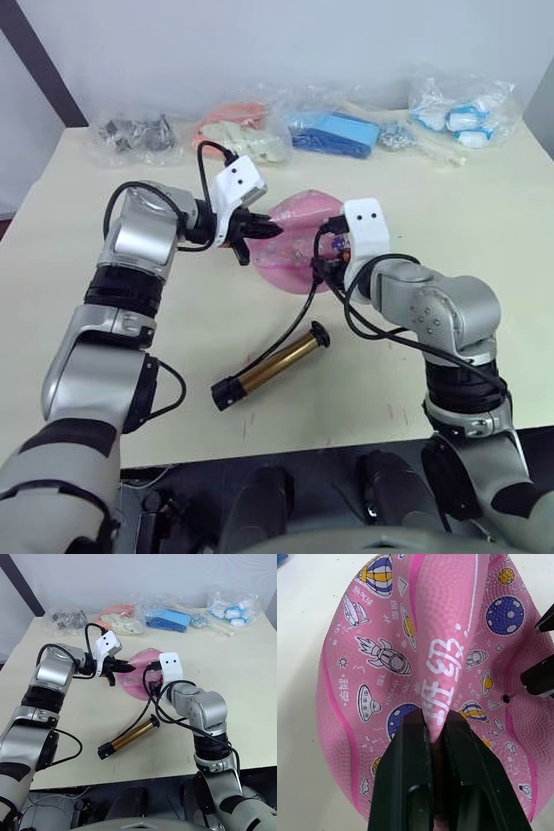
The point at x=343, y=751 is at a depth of 12 centimetres.
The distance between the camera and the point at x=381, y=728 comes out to 12 centimetres.
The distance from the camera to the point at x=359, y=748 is 12 centimetres.
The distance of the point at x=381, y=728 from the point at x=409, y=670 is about 4 centimetres.
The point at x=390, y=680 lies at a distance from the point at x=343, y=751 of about 5 centimetres.
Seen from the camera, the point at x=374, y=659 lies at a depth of 13 centimetres.
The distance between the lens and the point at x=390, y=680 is 13 centimetres.
